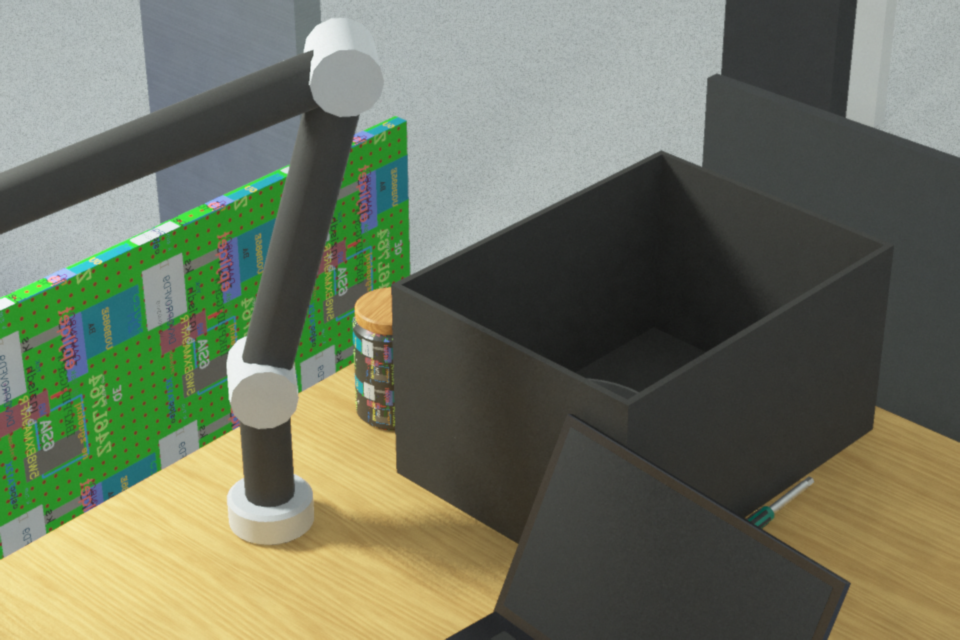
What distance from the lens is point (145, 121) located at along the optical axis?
175.3cm

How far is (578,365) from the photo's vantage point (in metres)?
2.259

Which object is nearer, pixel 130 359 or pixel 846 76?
pixel 130 359

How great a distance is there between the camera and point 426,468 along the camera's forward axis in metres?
2.065

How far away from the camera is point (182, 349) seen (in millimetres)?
2408

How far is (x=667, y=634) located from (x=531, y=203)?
263.1 centimetres

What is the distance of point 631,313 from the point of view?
2297 millimetres

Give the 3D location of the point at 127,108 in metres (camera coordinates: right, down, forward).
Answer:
(-0.803, -0.482, 4.745)

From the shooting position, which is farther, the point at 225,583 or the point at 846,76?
the point at 846,76

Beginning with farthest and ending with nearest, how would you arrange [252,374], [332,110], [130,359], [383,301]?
1. [130,359]
2. [383,301]
3. [252,374]
4. [332,110]

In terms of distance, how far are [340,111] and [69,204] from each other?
242 mm

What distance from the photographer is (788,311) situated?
1953mm

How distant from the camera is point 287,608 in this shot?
6.306 ft

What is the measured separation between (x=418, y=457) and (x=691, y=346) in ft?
1.291

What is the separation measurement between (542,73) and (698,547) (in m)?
3.246

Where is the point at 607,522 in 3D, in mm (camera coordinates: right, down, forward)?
(111, 177, 1818)

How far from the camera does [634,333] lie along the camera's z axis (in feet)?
7.599

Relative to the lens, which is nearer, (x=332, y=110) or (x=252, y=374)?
(x=332, y=110)

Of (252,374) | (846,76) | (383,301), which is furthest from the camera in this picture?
(846,76)

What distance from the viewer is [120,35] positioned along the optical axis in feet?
16.733

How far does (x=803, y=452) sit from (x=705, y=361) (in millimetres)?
251

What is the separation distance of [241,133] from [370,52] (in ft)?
0.425

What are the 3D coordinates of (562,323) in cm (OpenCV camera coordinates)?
(8.8, 0.4, 220.9)
